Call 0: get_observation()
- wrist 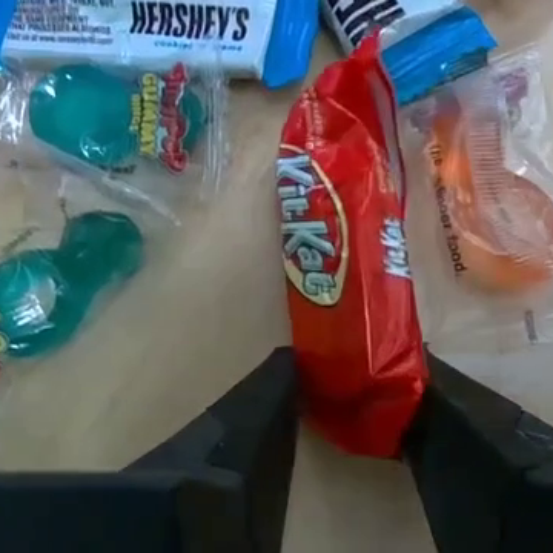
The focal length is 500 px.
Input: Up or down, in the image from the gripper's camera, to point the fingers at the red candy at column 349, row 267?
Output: up
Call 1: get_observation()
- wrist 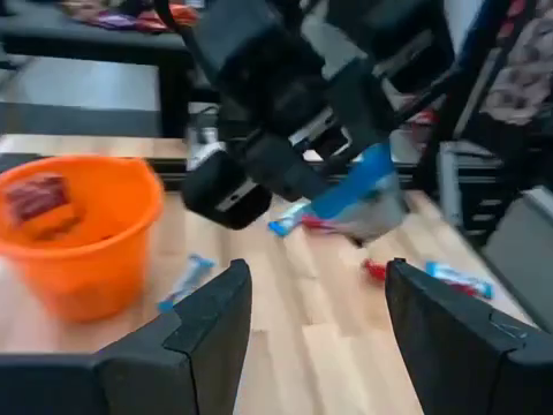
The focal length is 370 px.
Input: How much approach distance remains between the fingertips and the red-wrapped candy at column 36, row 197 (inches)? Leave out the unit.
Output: 11.4
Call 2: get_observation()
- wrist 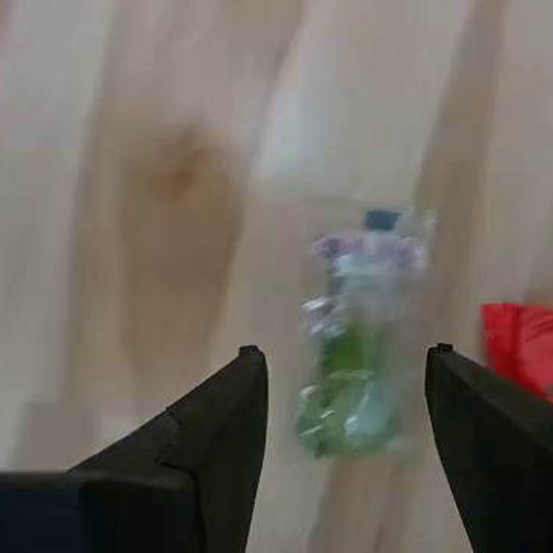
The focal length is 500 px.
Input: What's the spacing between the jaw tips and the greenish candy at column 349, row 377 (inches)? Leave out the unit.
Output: 1.6
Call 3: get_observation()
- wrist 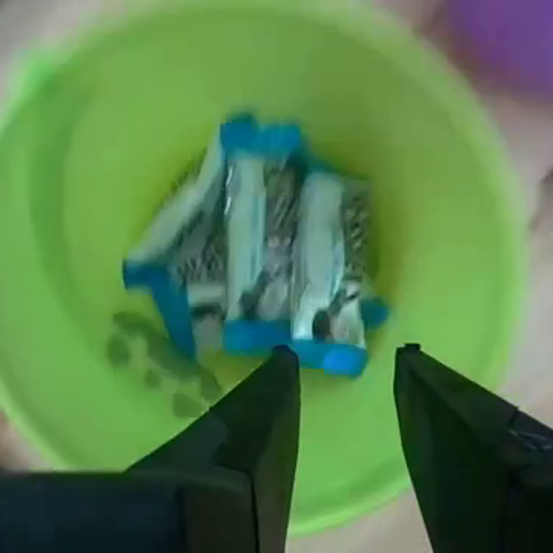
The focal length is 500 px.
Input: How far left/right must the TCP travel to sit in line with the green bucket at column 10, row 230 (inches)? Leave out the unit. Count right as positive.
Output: -3.7
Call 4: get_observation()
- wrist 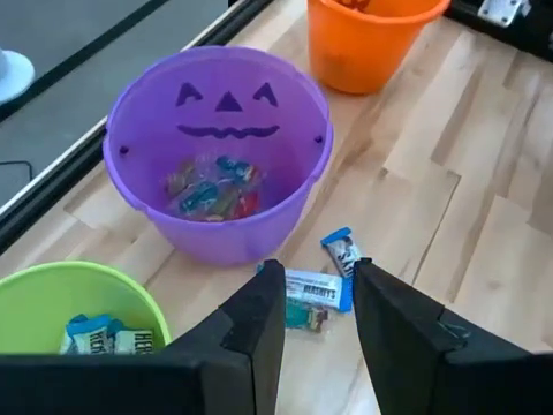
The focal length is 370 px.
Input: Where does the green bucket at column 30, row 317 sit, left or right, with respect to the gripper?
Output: left
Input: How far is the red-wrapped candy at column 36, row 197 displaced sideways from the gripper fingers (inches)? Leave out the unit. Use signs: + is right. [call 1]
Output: -11.3
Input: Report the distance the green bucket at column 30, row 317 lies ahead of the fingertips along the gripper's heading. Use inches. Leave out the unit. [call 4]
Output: 5.2
